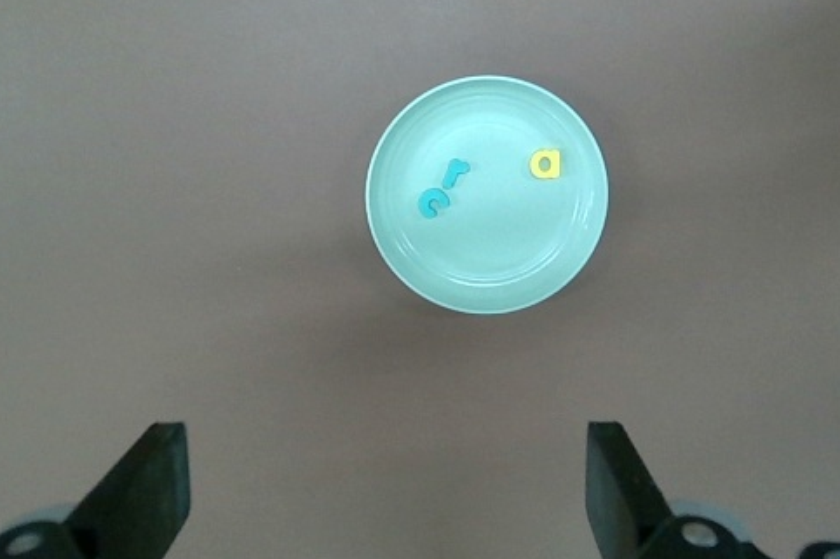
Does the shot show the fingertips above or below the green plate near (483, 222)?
below
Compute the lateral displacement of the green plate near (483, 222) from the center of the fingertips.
right 5.3 cm
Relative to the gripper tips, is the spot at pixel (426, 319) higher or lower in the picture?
higher
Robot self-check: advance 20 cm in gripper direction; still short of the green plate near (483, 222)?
yes
